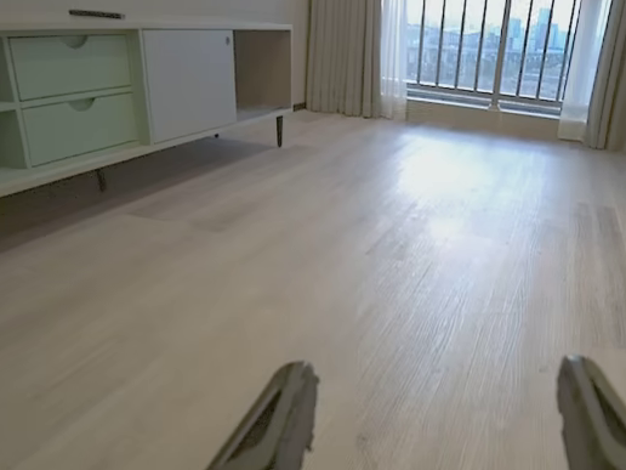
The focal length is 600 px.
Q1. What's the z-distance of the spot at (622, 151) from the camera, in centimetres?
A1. ~322.2 cm

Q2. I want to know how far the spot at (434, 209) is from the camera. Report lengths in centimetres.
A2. ~200.6 cm

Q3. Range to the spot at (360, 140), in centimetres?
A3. ~303.5 cm

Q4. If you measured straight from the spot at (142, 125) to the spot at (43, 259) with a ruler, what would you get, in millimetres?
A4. ~511 mm

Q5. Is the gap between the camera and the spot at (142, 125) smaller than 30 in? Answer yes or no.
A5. No

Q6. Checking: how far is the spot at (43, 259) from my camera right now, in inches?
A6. ~61.7 in

